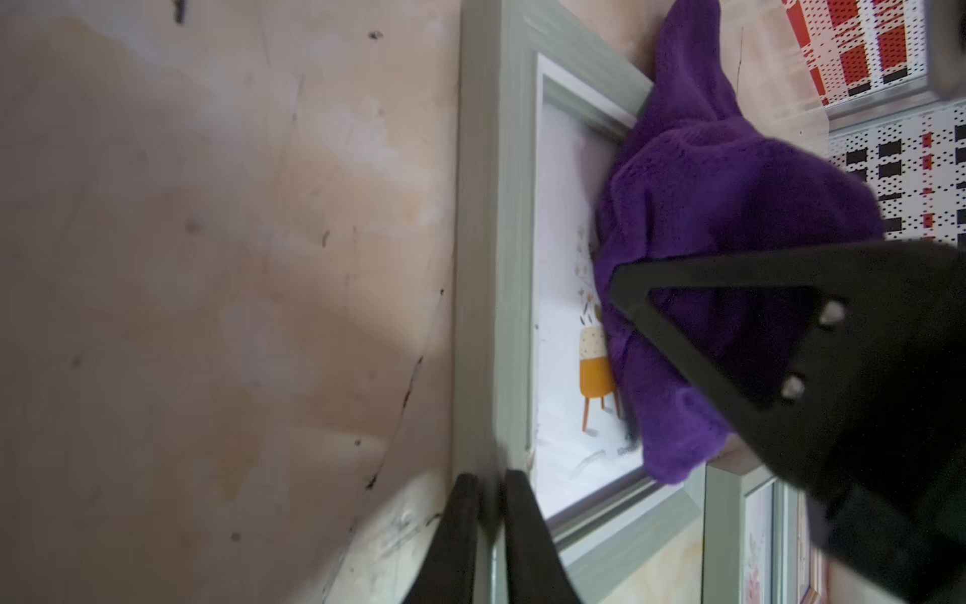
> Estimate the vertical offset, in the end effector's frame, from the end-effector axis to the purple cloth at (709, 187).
Up: 6.7 cm
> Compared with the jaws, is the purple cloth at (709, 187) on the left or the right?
Right
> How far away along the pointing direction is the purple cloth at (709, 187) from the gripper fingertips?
~5.9 cm
